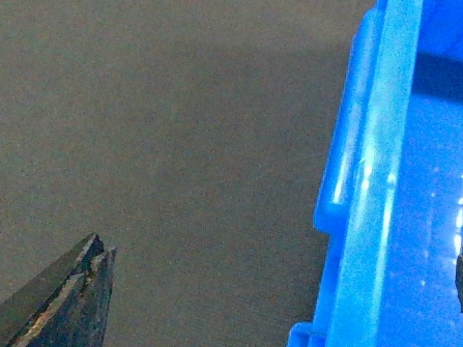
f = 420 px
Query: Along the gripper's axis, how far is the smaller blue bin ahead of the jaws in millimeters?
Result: 212mm.
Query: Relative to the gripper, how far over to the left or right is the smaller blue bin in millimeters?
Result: Right by 151mm.
